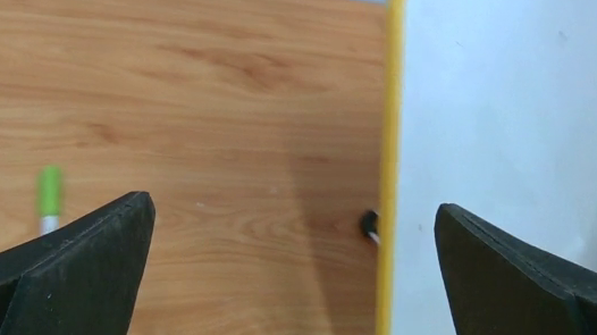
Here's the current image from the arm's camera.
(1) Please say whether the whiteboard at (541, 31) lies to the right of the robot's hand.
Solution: Yes.
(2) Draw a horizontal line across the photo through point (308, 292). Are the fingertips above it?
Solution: Yes.
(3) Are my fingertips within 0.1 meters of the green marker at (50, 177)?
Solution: No.
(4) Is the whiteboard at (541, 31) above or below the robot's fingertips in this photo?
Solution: Above.
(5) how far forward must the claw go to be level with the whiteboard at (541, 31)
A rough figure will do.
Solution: Roughly 0.14 meters.
